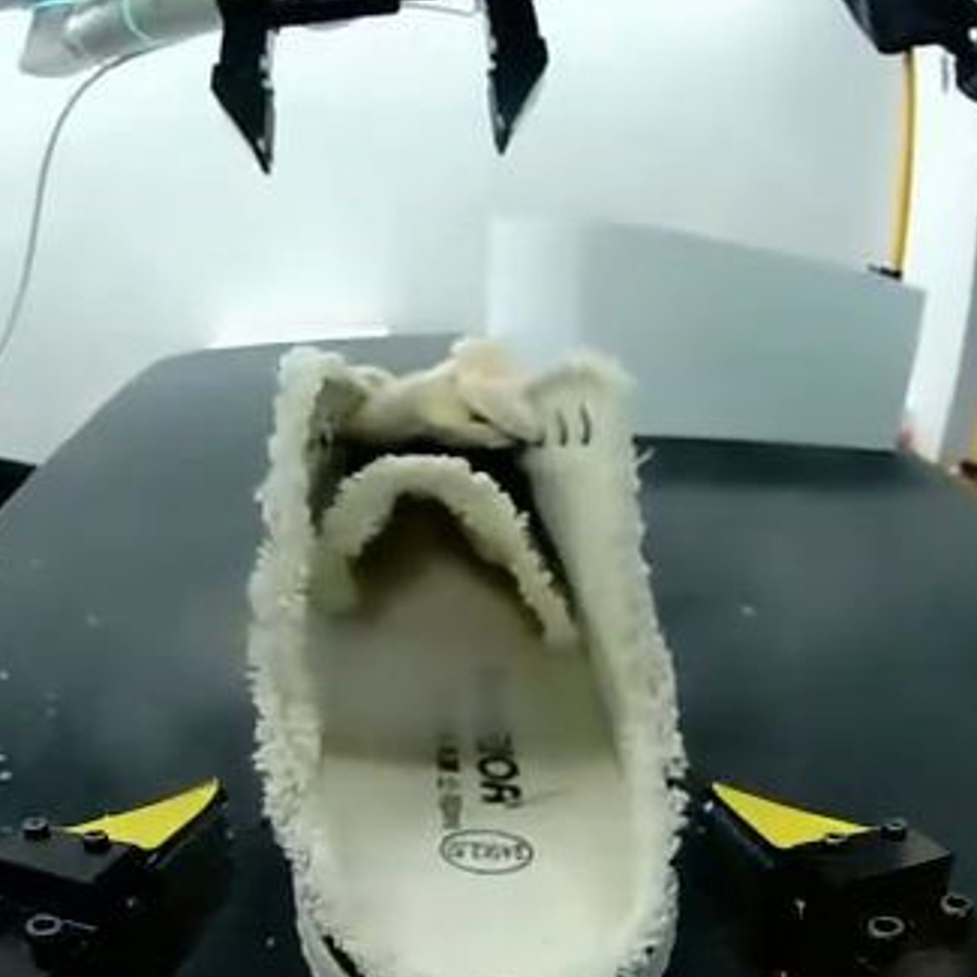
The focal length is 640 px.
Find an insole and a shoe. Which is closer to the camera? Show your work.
Insole: pixel (473, 810), depth ≈ 11.9 cm
Shoe: pixel (485, 524), depth ≈ 14.5 cm
Comparison: 11.9 < 14.5
Closer: insole
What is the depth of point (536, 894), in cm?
9.9
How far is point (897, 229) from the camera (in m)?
1.068
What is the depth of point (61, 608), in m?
0.221
